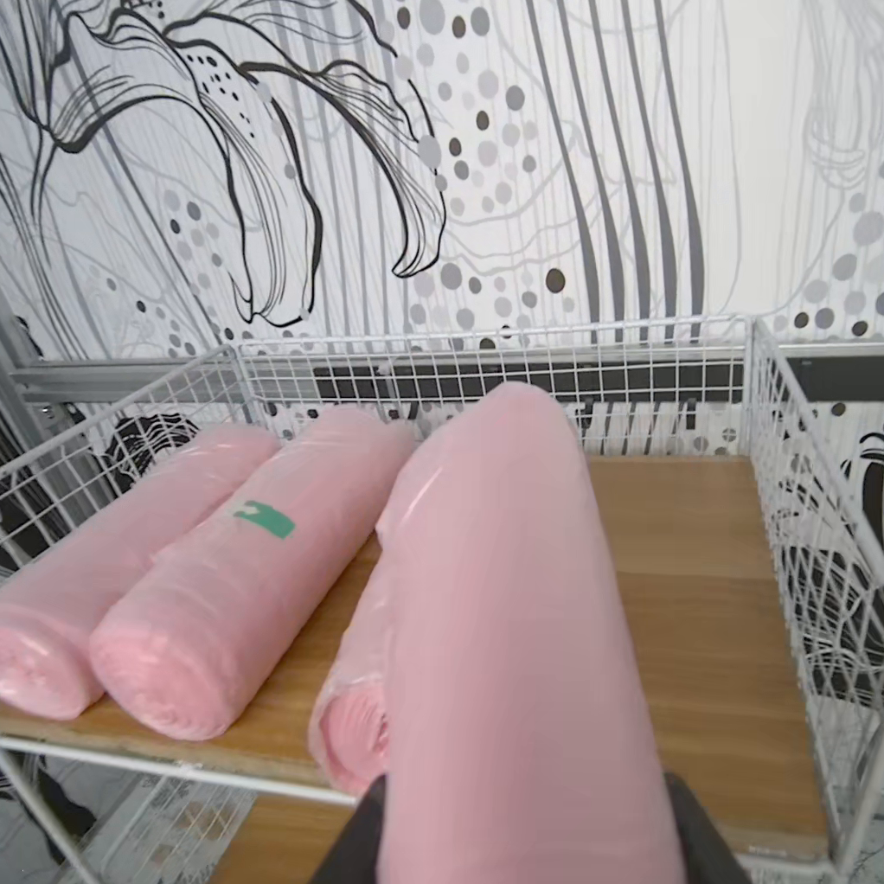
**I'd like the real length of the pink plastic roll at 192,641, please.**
around 5.6 in

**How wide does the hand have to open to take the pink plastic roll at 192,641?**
around 1.9 in

